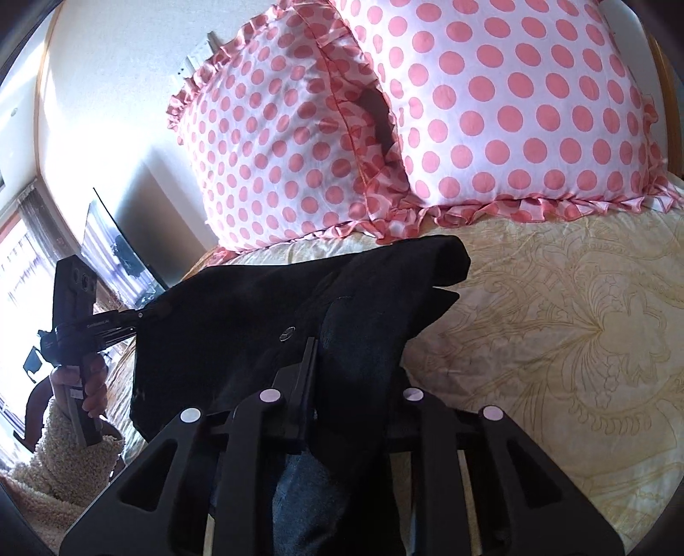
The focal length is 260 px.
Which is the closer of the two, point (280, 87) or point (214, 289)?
point (214, 289)
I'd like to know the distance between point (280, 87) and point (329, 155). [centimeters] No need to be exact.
15
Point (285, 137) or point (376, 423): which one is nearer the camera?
point (376, 423)
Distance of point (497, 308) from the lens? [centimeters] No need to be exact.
19
